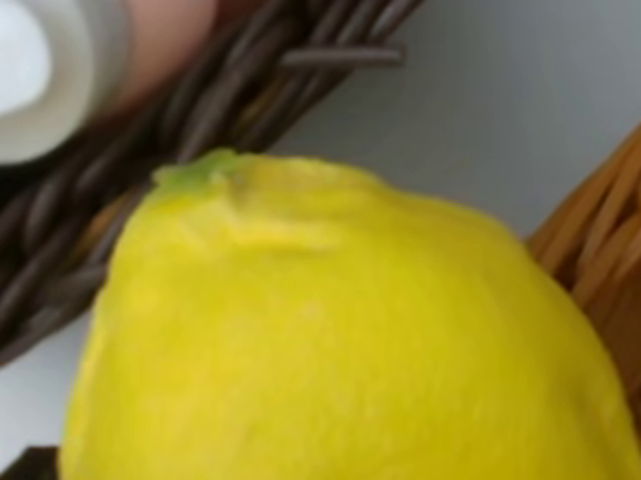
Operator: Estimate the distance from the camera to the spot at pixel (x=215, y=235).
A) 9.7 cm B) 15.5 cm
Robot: A)
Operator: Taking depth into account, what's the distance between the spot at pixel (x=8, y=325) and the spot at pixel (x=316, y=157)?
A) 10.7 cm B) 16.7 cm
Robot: A)
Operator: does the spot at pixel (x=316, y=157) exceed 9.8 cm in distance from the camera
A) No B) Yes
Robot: B)
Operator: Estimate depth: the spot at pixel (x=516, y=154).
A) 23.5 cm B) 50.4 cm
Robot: A)
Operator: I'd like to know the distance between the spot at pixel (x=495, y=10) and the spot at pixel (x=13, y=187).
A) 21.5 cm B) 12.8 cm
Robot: B)
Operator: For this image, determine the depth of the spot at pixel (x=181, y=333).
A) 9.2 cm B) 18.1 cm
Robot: A)
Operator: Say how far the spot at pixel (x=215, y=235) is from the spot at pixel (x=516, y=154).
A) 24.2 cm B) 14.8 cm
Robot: B)
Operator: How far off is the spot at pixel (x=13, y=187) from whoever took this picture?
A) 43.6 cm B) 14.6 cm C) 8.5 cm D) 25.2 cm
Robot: B)
